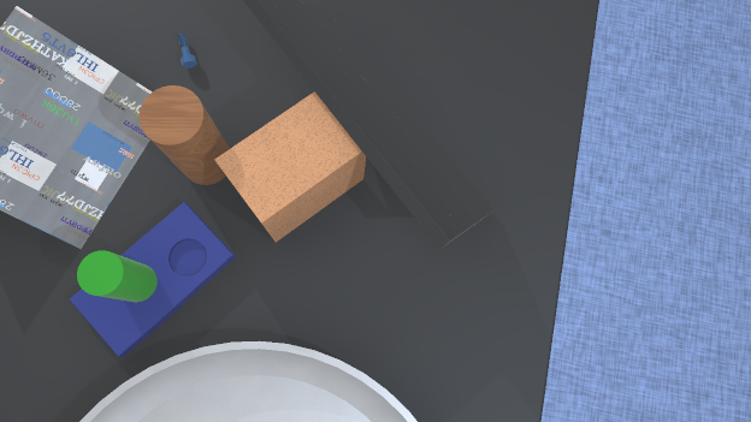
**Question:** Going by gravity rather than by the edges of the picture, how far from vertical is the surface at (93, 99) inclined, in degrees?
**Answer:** Approx. 62°.

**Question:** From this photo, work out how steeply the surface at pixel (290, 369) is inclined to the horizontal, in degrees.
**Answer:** Approx. 31°.

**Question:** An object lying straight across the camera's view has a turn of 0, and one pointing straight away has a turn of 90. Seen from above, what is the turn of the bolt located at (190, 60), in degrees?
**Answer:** Approx. 71°.

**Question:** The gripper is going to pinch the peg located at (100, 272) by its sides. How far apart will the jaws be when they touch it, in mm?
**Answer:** Approx. 23 mm.

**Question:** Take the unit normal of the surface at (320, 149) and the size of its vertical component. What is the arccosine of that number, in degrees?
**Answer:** Approx. 0°.

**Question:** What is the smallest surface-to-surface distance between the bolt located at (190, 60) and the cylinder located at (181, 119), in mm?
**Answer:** Approx. 50 mm.

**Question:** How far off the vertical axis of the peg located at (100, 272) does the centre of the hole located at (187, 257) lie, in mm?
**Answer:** Approx. 33 mm.

